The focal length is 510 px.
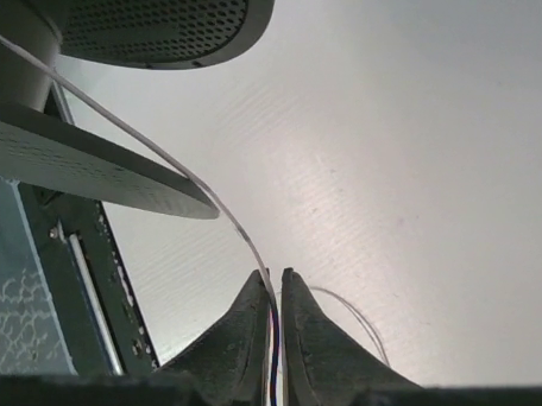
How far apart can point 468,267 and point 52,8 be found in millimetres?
242

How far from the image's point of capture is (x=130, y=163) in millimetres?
120

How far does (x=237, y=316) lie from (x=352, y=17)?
0.888ft

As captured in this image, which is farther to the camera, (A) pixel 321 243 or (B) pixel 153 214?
(B) pixel 153 214

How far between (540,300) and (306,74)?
0.201 meters

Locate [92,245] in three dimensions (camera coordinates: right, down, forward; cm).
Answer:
(-17.4, 4.1, 49.9)

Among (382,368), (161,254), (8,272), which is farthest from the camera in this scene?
(8,272)

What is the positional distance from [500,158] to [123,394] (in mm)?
281

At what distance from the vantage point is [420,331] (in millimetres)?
306

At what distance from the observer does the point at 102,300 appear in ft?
1.616

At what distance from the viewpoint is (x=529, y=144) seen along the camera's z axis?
0.268m

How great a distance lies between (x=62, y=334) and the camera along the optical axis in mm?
529

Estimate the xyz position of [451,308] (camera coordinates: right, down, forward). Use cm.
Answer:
(10.5, 6.1, 29.4)

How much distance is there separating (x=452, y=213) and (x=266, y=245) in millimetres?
136

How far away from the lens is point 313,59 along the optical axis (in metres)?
0.346

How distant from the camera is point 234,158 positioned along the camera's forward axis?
1.277 ft

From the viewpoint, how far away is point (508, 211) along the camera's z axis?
27.5cm

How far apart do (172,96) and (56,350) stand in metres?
0.305

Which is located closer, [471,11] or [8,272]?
[471,11]

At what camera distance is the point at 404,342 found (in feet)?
1.022

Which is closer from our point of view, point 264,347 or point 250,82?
point 264,347

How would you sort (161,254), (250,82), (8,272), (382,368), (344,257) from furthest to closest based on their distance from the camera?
(8,272)
(161,254)
(250,82)
(344,257)
(382,368)

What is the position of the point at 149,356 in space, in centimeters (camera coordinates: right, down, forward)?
(-10.9, 13.7, 45.3)
